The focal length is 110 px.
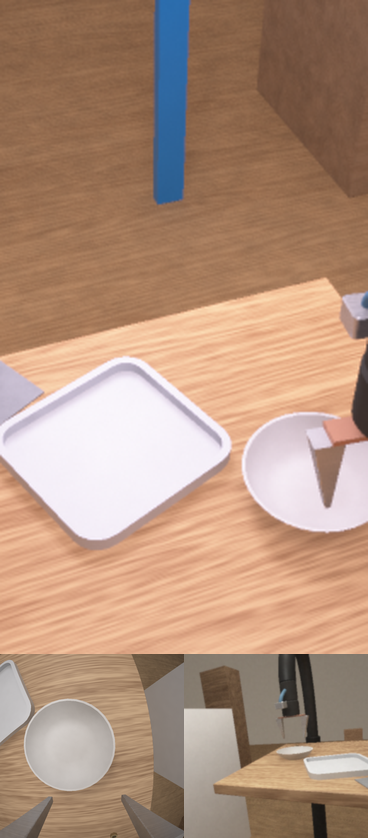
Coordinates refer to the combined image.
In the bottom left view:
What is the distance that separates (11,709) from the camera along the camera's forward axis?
0.554ft

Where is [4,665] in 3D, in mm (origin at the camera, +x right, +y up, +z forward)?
(-191, 182, 149)

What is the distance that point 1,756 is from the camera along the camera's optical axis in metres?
0.180

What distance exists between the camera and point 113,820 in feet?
0.680

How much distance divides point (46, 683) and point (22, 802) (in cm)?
25.3

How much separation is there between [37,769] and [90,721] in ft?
0.372

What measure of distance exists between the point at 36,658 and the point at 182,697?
591mm

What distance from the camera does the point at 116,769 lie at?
0.195m

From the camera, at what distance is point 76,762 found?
185 mm

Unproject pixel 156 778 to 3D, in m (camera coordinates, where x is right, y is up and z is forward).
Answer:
(0.632, -0.314, 0.945)

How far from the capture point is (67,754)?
0.601 ft

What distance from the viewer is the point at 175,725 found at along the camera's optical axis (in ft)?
1.581

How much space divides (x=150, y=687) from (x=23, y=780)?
829 mm

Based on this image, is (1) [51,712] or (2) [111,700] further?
(2) [111,700]

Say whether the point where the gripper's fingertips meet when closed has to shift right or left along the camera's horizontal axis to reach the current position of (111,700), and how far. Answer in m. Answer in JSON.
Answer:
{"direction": "right", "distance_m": 0.039}

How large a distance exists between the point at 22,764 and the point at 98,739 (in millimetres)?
151

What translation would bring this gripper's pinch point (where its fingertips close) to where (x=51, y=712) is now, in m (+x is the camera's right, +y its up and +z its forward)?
(-0.055, 0.119, 0.031)

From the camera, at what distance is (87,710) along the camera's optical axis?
159 mm

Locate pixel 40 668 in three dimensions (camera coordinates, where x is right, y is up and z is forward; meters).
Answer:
(-0.098, 0.155, 0.167)

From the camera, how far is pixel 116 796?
0.201 metres

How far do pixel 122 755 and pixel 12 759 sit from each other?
210 mm
